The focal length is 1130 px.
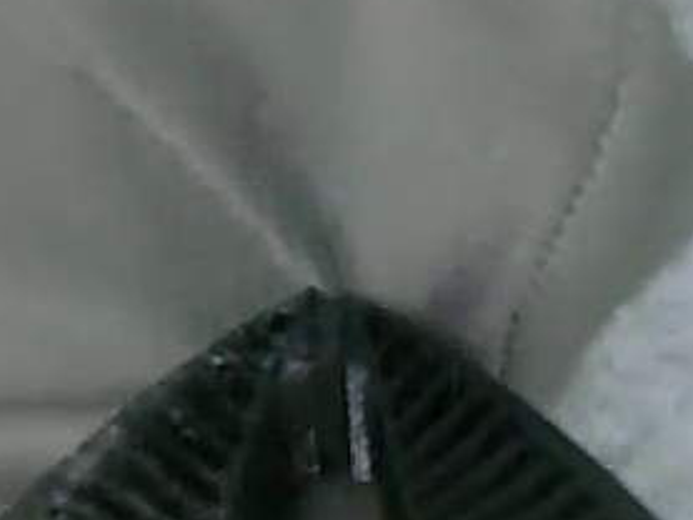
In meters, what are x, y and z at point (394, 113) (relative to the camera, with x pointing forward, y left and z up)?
(0.119, -0.005, 0.015)

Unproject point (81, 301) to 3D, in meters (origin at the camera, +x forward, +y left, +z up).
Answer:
(0.127, 0.029, -0.005)

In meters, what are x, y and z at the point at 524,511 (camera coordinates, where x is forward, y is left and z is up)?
(0.100, -0.016, -0.022)

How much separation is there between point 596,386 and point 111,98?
64 mm

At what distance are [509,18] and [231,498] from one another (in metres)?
0.055

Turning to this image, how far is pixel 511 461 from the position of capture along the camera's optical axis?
0.346 feet

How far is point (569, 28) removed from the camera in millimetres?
115

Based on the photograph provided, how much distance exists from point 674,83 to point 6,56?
0.228 feet

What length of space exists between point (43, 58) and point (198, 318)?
33 millimetres

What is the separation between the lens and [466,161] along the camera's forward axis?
0.121m

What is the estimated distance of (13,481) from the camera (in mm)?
134

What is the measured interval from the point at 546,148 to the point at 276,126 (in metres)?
0.029

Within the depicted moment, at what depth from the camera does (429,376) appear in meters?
0.120

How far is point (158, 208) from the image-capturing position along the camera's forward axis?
12.4cm

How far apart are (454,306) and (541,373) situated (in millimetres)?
14

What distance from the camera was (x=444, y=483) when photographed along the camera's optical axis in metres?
0.104

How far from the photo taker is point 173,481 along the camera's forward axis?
0.104 m

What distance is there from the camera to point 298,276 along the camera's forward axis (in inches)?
5.07
